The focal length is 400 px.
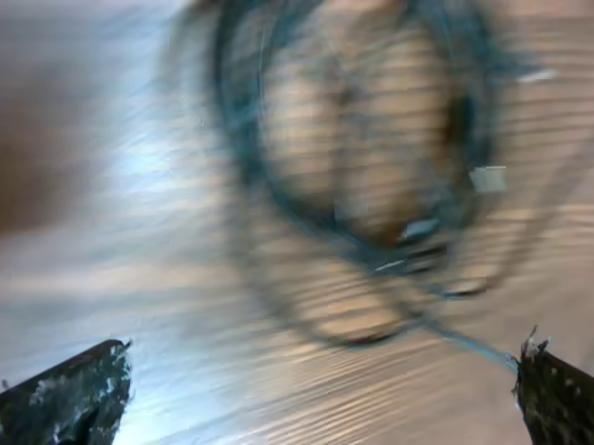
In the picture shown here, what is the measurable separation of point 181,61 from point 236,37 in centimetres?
2.1

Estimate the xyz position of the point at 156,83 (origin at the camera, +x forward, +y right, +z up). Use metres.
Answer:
(0.133, -0.045, 0.045)

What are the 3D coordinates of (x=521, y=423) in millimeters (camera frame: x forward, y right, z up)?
(297, 175, -157)

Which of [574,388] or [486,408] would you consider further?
[486,408]

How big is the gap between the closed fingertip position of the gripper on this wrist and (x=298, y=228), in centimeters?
8.0

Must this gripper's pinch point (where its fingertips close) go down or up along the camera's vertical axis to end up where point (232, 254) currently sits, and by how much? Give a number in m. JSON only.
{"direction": "up", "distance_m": 0.022}

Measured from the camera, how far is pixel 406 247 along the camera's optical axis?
0.200 metres

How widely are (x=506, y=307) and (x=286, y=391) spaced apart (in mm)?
161

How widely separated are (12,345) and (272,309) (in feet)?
0.285

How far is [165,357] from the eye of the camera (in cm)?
15.3

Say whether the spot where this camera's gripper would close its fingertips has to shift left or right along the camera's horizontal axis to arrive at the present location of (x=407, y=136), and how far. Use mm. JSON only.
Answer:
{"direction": "right", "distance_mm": 45}

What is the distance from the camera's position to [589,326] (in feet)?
1.055

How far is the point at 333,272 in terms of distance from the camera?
18.1 centimetres

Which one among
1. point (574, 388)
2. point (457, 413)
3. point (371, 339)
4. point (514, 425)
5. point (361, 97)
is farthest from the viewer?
point (514, 425)

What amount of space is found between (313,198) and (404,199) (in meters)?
0.051

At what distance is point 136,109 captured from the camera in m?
0.132

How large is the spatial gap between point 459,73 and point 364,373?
0.159 meters

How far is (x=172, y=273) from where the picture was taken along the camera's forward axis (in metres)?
0.147

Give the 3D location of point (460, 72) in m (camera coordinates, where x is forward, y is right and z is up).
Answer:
(0.193, 0.082, 0.075)

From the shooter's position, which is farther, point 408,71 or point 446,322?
point 446,322

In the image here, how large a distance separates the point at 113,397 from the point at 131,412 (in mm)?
70

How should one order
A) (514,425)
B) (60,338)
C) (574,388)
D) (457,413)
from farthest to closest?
(514,425) → (457,413) → (60,338) → (574,388)

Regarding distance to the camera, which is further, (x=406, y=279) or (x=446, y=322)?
(x=446, y=322)

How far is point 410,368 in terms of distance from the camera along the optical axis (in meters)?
0.220

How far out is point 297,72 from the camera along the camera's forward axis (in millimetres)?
154

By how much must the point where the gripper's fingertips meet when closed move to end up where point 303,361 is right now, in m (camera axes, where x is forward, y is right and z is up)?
(0.089, -0.003, -0.030)

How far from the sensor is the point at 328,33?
0.513ft
